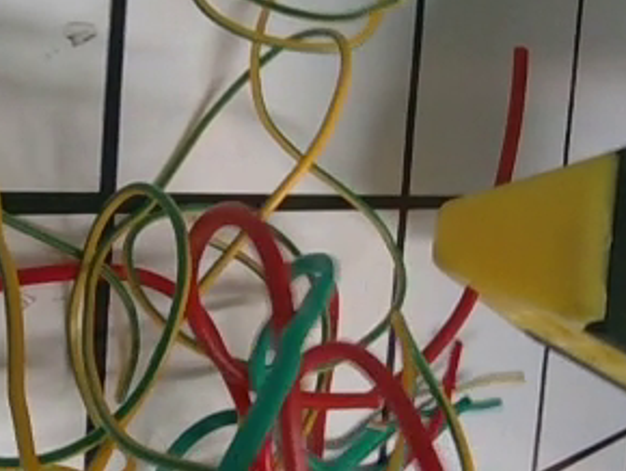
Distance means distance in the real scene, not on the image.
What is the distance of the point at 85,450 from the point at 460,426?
0.408 ft

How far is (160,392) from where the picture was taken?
171 mm

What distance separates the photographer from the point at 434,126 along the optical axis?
0.240m

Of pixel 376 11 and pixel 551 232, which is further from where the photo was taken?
pixel 376 11

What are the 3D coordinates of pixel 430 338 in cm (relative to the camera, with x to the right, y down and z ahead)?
(3.3, 2.9, 25.2)

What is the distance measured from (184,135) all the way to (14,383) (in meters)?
0.059

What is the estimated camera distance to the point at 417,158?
23.5cm

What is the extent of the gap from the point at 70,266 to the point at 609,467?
300 mm

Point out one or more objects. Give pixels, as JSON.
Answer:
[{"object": "green cable", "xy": [277, 377]}]

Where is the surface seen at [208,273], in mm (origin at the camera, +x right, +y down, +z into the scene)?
(-22, 8, 176)

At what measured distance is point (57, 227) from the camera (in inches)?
5.77

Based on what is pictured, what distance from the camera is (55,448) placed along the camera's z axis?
15.2 centimetres

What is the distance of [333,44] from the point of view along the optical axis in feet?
0.656

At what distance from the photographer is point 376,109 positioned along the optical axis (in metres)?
0.218

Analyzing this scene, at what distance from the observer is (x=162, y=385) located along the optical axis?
6.76 inches

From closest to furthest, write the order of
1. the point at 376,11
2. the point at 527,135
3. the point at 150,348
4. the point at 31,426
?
the point at 31,426
the point at 150,348
the point at 376,11
the point at 527,135

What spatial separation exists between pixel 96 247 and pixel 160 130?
27 millimetres

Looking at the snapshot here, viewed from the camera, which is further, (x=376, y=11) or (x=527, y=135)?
(x=527, y=135)
